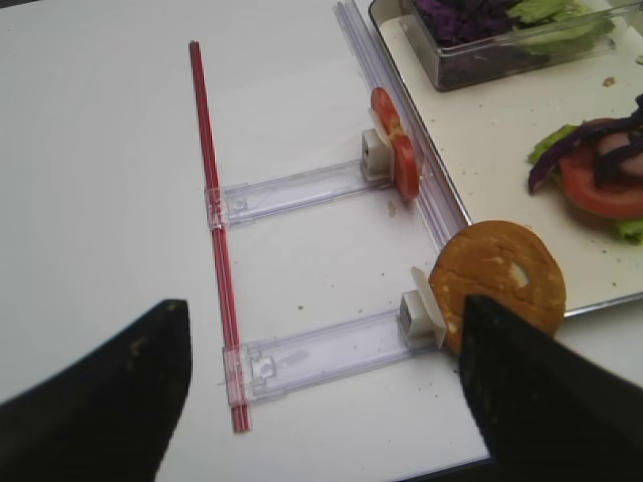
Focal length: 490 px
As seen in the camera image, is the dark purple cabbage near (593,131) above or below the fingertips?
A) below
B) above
B
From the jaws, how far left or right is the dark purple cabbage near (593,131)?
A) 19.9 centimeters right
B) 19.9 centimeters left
A
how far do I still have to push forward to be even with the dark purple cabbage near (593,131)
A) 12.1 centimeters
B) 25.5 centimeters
B
